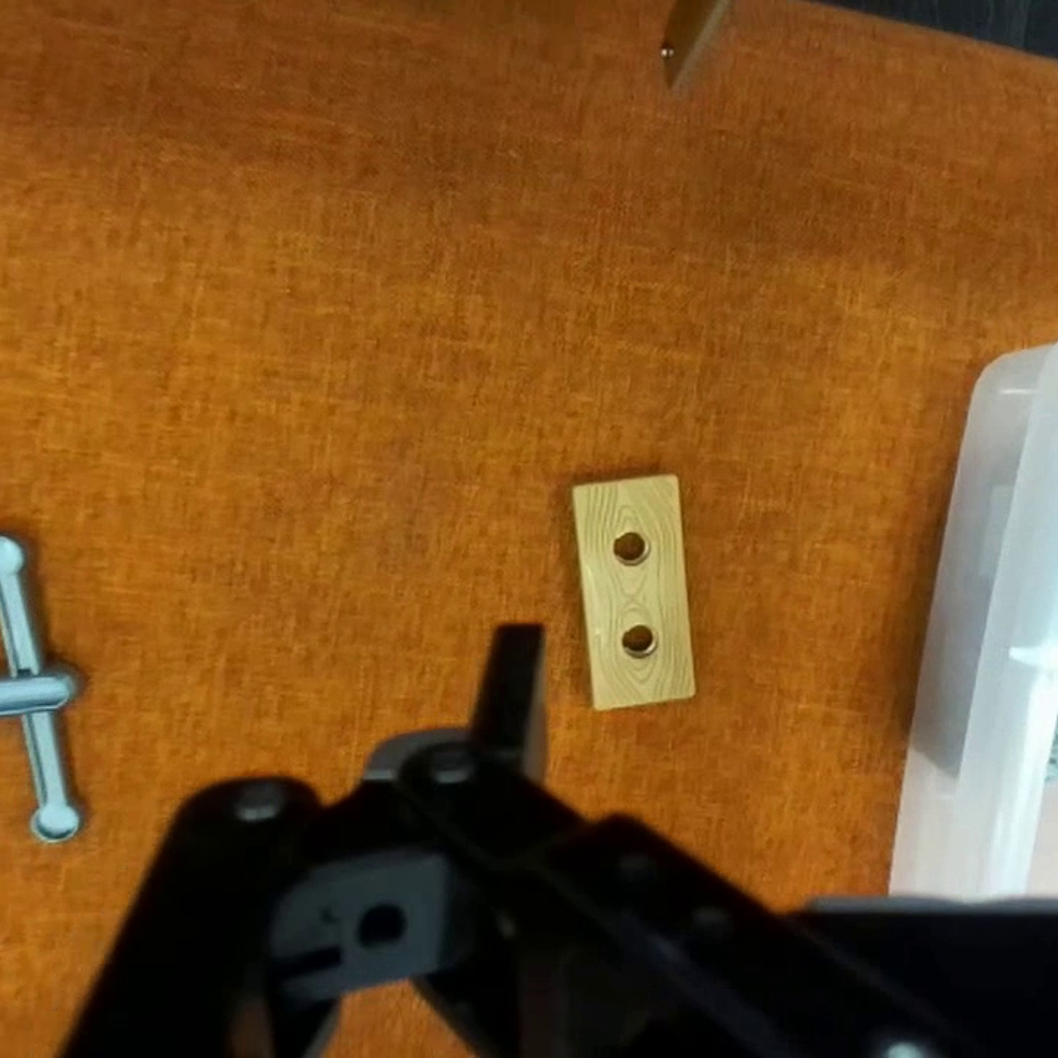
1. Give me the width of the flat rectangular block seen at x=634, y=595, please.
Roughly 4.1 centimeters.
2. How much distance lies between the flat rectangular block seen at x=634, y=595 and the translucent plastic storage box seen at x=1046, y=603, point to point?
Roughly 16.5 centimeters.
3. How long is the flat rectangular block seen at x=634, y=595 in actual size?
Roughly 9.1 centimeters.
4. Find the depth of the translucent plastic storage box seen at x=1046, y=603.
Roughly 29.9 centimeters.
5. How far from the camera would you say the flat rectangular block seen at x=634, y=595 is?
Roughly 41.6 centimeters.
